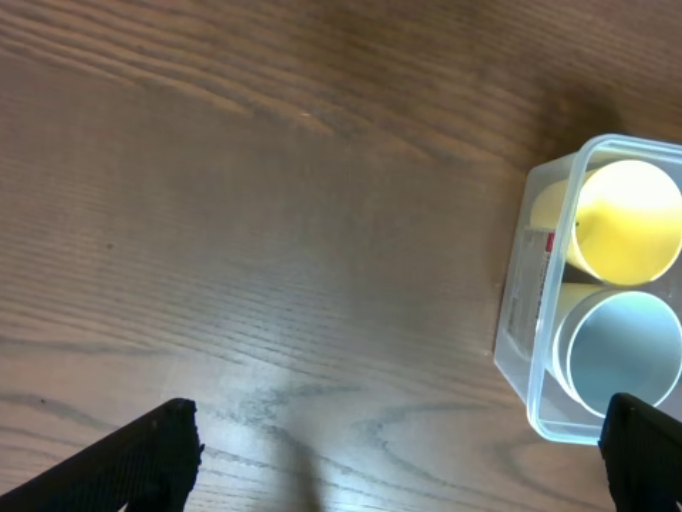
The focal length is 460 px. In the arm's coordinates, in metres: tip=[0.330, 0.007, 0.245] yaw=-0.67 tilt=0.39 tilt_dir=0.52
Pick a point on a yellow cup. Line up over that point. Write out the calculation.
Yellow cup: pixel (625, 242)
Going straight down, the gripper lands at: (337, 269)
Error right in the image ~ 0.196 m
Error up in the image ~ 0.025 m
Image right, in the arm's axes = (cos(yaw), sin(yaw)) = (cos(-0.67), sin(-0.67)) = (0.784, -0.621)
Image up, in the arm's axes = (-sin(yaw), cos(yaw)) = (0.621, 0.784)
Move = error right * image right + error up * image up = 0.196 * (0.784, -0.621) + 0.025 * (0.621, 0.784) = (0.169, -0.102) m
Target = tip + move = (0.330, 0.007) + (0.169, -0.102) = (0.499, -0.095) m
Length of the move = sqrt(0.169**2 + (-0.102)**2) = 0.197 m
Lined up already (within 0.02 m)? 0.197 >= 0.02, so no
